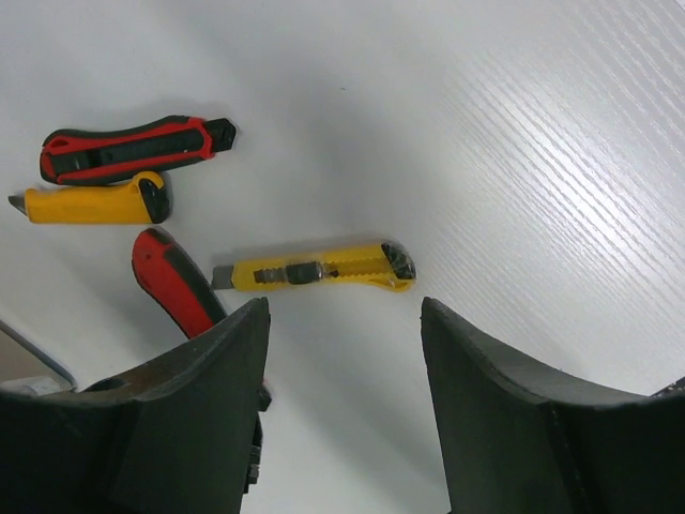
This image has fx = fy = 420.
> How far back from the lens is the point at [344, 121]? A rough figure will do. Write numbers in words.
twenty-six centimetres
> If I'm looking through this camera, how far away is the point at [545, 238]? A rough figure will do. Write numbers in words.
twenty-five centimetres
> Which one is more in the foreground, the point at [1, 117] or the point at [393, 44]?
the point at [393, 44]
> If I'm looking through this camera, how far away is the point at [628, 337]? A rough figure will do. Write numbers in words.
twenty-five centimetres
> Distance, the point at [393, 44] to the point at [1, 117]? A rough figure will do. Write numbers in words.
thirty centimetres
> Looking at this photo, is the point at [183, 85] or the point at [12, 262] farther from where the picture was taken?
the point at [12, 262]
